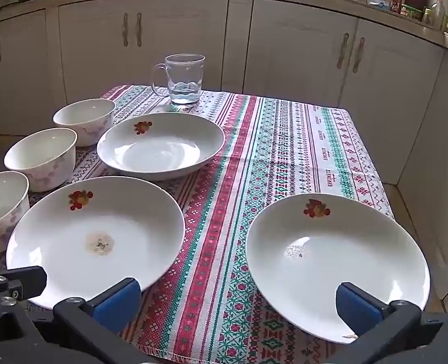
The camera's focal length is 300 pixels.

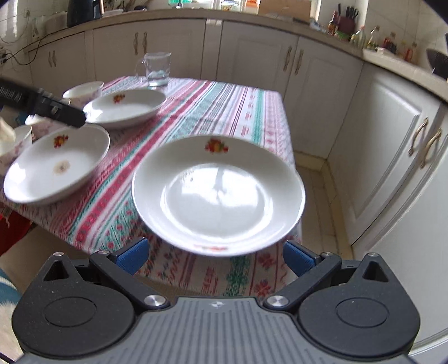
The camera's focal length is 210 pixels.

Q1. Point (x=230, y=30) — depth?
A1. 81.1 centimetres

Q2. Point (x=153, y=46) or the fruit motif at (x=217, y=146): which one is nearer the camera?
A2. The fruit motif at (x=217, y=146)

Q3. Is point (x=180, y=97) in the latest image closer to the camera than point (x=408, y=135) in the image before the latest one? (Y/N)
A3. Y

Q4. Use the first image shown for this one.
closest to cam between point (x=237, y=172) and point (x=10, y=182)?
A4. Point (x=10, y=182)

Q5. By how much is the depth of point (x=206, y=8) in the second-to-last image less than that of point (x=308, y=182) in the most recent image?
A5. 18.0 centimetres

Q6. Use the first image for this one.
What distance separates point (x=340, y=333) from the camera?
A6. 21.9 centimetres

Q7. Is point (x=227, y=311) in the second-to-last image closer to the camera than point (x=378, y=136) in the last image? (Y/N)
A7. Y

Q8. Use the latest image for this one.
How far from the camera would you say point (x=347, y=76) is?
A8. 81.5 centimetres

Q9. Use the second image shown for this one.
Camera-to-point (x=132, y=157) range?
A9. 28.6 centimetres

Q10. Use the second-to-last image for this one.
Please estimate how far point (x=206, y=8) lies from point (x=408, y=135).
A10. 95.7 centimetres

